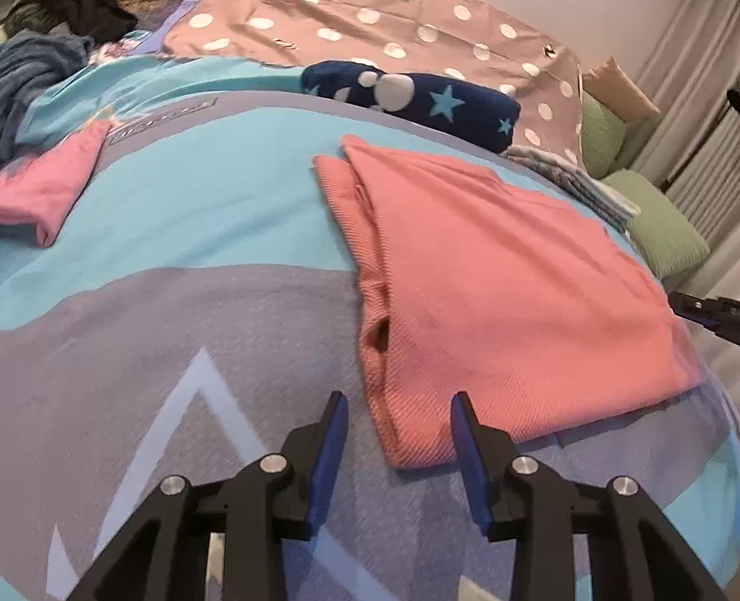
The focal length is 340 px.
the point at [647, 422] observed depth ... 16.2 centimeters
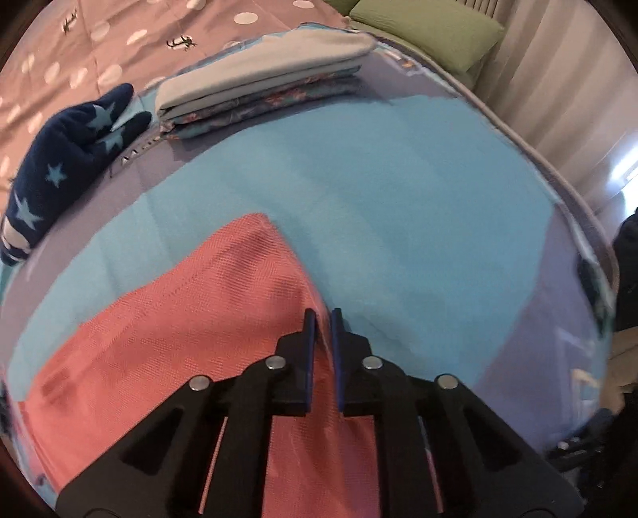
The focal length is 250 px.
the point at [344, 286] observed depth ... 13.4 centimeters
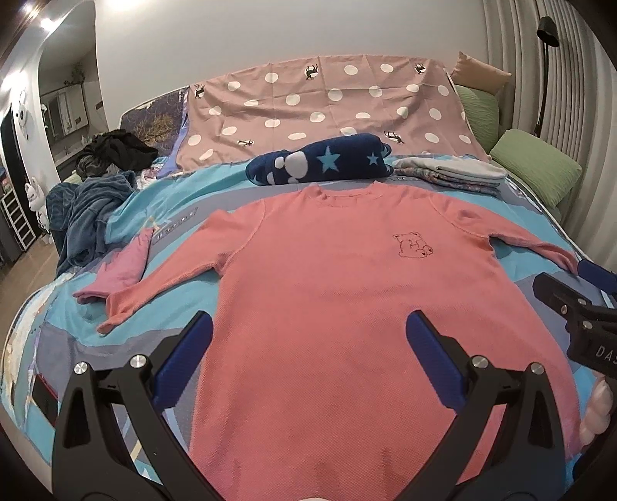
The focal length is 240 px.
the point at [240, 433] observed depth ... 13.6 centimeters
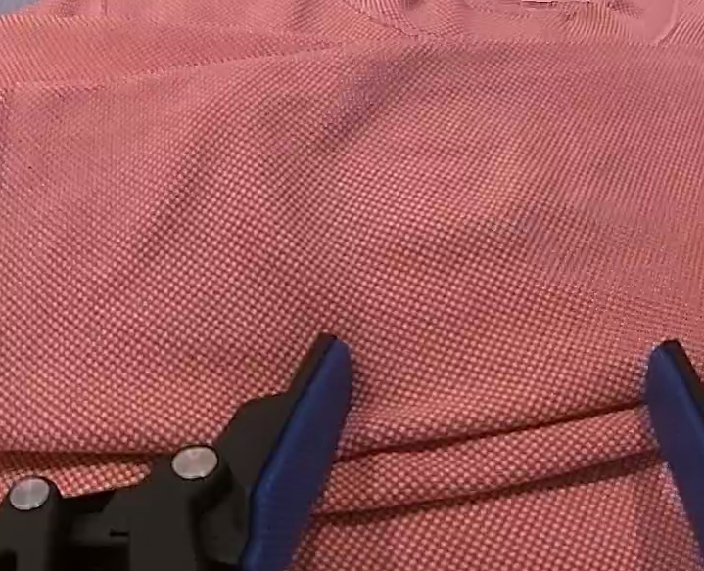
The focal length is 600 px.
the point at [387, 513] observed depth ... 10.6 centimeters
